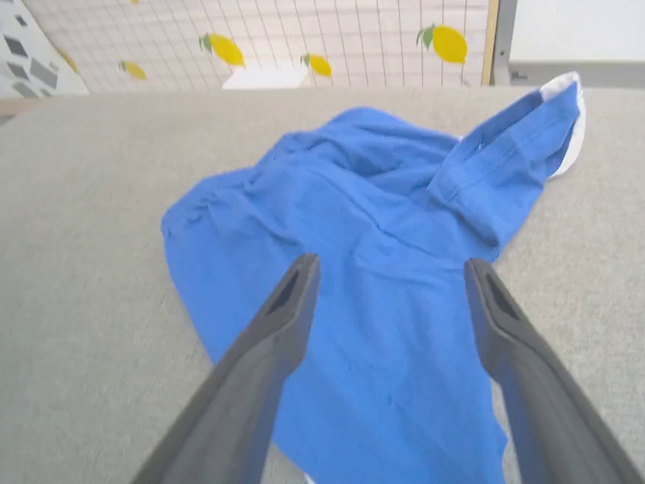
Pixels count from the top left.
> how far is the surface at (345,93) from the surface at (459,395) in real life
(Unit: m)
Estimated: 0.371 m.
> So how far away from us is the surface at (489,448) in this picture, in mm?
About 177 mm.
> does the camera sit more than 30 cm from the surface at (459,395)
No
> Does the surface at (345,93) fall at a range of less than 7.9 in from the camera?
No
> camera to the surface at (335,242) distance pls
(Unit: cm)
Depth: 26.9 cm.
